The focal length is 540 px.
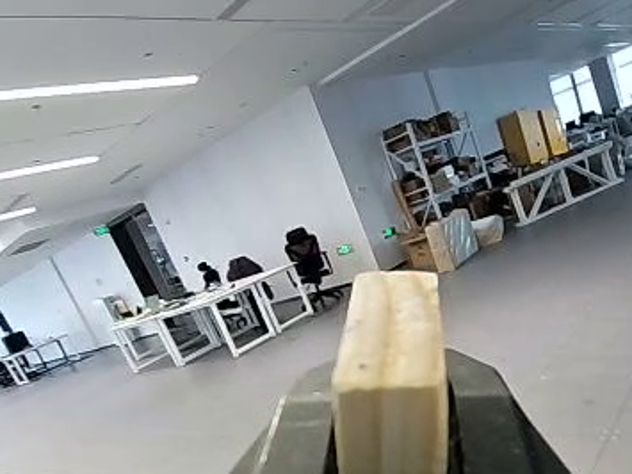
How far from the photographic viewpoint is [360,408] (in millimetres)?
60

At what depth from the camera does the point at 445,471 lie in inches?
2.35

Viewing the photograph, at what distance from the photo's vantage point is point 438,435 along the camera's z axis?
5.9cm

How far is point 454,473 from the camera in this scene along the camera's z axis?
0.059 m

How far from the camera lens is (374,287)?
0.084m

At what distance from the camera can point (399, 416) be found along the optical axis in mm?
60

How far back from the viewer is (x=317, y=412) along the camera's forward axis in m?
0.073

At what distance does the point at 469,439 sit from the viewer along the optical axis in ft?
0.206

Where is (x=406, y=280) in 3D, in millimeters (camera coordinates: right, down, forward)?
(14, 6, 81)

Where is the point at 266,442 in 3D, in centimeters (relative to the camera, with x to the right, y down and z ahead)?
(-0.7, 2.7, 7.0)

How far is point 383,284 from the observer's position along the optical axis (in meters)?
0.084
